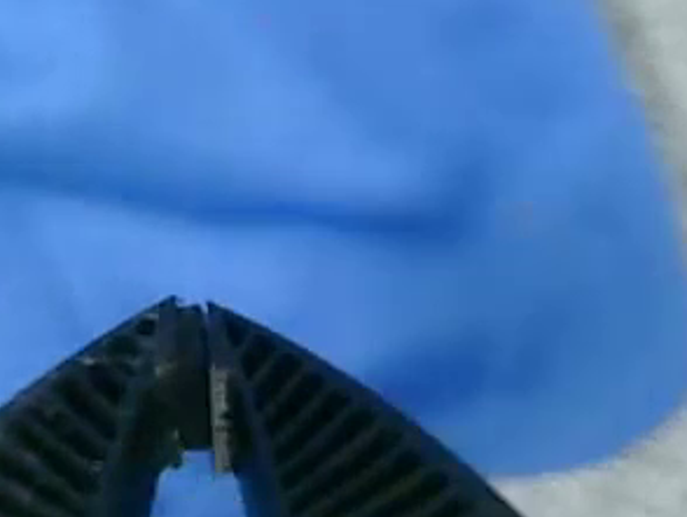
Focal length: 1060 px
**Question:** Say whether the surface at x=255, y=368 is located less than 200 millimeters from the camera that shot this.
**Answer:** yes

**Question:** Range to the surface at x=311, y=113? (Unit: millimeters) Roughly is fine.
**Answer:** 166 millimeters

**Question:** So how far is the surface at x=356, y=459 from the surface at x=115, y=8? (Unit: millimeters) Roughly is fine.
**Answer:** 86 millimeters

